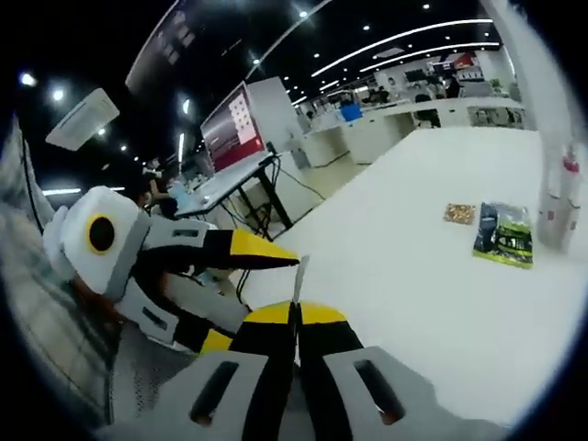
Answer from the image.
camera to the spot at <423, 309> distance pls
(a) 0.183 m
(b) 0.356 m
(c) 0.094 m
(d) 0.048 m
(a)
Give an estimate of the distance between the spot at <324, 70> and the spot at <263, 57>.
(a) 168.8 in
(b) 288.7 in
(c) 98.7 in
(c)
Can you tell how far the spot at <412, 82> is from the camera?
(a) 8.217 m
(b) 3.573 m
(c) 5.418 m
(b)
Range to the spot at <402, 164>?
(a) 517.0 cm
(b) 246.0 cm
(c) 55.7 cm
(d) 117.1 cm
(c)
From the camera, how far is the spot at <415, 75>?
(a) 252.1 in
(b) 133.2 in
(b)
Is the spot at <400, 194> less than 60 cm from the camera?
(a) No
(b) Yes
(b)
